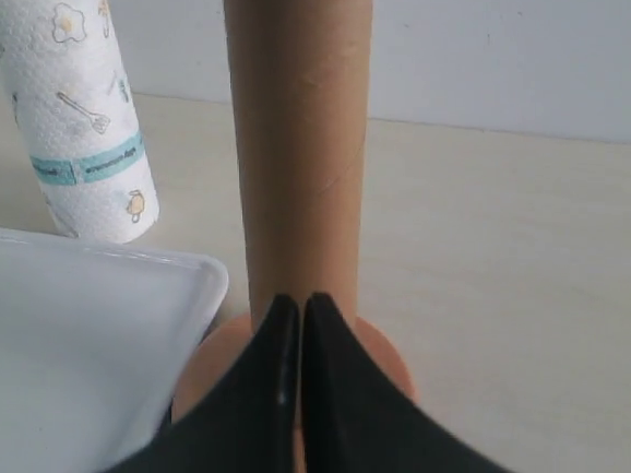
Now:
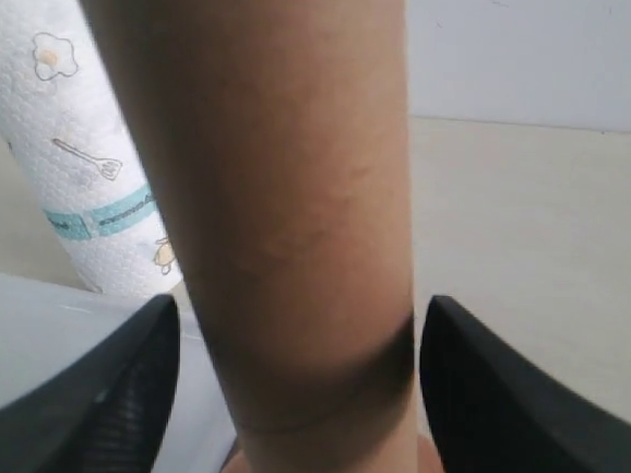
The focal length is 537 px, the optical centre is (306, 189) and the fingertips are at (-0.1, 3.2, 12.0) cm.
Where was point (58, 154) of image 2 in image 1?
[60, 106]
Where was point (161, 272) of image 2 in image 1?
[131, 220]
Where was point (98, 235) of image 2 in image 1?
[83, 181]
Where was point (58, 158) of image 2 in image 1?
[59, 110]
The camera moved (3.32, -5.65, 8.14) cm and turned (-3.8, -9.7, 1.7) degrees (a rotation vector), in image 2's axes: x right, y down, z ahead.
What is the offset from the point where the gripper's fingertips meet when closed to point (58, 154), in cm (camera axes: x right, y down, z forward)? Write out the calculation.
Same point in image 1: (60, 106)
Lens distortion: small
Without the rotation = (60, 106) rotated by (3.8, 9.7, -1.7) degrees = (158, 81)
Parallax in x = 158 - 58 = 100 px
Pixels from centre = 158 - 306 = -148 px
Depth = (focal length * move right - pixels from centre * move ahead) / parallax = (537 * 3.32 - (-148) * 8.14) / 100 = (1782.84 - (-1204.72)) / 100 = 2987.56 / 100 = 29.9 cm
Right of the camera: about -13.6 cm
Down from the camera: about -1.9 cm
From the fingertips = (right, down, depth) - fingertips = (-13.6, -1.9, 29.9) - (-0.1, 3.2, 12.0) = (-13.5, -5.1, 17.9) cm
Would closing now pinch that exact spot? no
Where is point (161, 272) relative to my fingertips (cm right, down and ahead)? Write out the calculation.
Same point in image 1: (131, 220)
Lens distortion: small
Without the rotation = (131, 220) rotated by (3.8, 9.7, -1.7) degrees = (228, 187)
Parallax in y = 187 - 272 = -85 px
Pixels from centre = 187 - 189 = -2 px
Depth = (focal length * move down - pixels from centre * move ahead) / parallax = (537 * (-5.65) - (-2) * 8.14) / (-85) = (-3034.05 - (-16.28)) / (-85) = -3017.77 / (-85) = 35.5 cm
Right of the camera = (x - centre x) * depth / focal length = (161 - 306) * 35.5 / 537 = -9.6 cm
Down from the camera = (y - centre y) * depth / focal length = (272 - 189) * 35.5 / 537 = 5.5 cm
From the fingertips = (right, down, depth) - fingertips = (-9.6, 5.5, 35.5) - (-0.1, 3.2, 12.0) = (-9.5, 2.3, 23.5) cm
Would closing now pinch that exact spot? no
